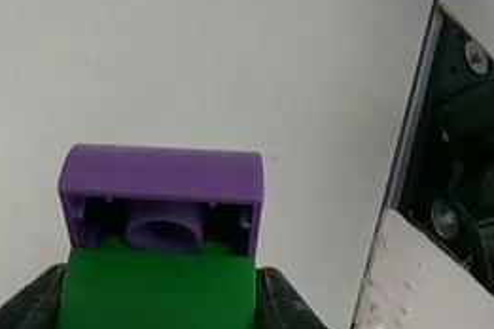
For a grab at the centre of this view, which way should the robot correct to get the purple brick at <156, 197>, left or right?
left
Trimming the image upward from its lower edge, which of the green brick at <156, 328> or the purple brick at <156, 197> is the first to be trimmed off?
the green brick
